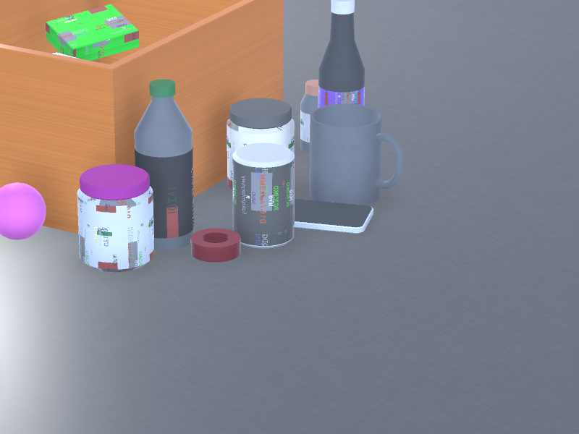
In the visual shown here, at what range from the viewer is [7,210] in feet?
7.991

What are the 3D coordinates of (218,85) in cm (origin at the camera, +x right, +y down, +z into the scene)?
(-9.0, -16.6, 260.5)

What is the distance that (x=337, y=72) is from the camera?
2623 millimetres

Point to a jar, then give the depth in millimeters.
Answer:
(116, 218), 2356 millimeters

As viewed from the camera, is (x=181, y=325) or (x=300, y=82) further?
(x=300, y=82)

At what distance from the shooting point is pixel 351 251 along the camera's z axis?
244.8 cm

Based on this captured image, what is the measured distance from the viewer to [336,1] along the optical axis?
260.3 centimetres

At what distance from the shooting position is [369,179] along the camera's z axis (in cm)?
257.0

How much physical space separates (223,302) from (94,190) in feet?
0.654

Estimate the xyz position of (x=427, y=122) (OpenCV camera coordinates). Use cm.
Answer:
(19.2, -13.2, 286.5)

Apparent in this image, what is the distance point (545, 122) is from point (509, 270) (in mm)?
517

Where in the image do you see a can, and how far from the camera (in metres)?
(263,194), 2.424 metres

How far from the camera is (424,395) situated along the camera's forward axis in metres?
2.106

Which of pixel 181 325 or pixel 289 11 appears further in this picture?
pixel 289 11

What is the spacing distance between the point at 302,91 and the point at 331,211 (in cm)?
48.0

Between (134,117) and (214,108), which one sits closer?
(134,117)

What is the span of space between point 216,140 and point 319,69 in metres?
0.162

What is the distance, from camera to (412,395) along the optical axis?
6.910 ft

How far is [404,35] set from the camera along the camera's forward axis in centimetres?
323.6
